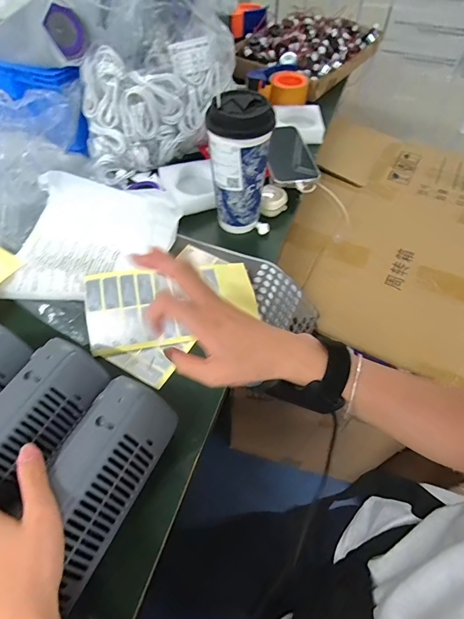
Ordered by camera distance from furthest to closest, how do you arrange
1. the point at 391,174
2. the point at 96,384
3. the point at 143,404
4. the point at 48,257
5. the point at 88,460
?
the point at 391,174, the point at 48,257, the point at 96,384, the point at 143,404, the point at 88,460

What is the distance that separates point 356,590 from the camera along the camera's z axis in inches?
14.69

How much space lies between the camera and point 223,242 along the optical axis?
0.575 metres

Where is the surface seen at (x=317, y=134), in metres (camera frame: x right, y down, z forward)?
(0.168, -0.342, 0.723)

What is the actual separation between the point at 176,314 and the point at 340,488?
1.081ft

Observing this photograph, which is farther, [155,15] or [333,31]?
[333,31]

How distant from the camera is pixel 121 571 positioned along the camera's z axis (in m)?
0.349

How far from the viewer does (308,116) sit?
77.7cm

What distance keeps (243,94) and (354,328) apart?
0.377 meters

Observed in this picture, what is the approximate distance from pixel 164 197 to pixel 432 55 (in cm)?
167.1

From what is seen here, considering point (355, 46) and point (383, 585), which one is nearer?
point (383, 585)

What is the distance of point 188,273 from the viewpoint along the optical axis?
12.66 inches

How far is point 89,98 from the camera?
1.877ft

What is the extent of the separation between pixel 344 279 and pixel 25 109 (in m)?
0.580

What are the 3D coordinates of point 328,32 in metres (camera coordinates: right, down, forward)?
(0.244, -0.701, 0.934)

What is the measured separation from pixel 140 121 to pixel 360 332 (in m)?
0.477

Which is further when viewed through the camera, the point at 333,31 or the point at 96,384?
the point at 333,31

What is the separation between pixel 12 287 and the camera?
483 mm

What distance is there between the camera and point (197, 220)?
0.589 m

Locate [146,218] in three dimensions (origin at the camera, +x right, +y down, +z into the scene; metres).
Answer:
(-0.120, -0.128, 0.521)

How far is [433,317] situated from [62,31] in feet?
2.300

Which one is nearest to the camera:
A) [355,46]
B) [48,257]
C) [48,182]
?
[48,257]

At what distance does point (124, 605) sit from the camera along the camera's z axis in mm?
336
